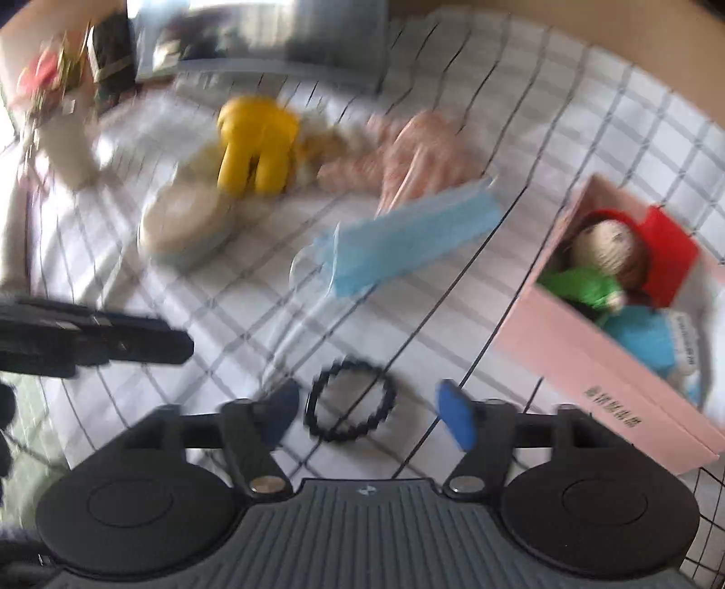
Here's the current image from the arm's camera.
Which way the yellow plush toy at column 258, row 132 moves to reach the white checked cloth at column 557, row 111, left or right in the image: right.
The vertical direction in the picture that takes the blue face mask at column 358, row 256 to the yellow plush toy at column 258, row 132 is up.
To place the blue face mask at column 358, row 256 at the white checked cloth at column 557, row 111, the robot would have to move it horizontally to the right in the image.
Pushing the box at column 542, row 332 to the yellow plush toy at column 258, row 132 moves it, in depth from the camera, farther
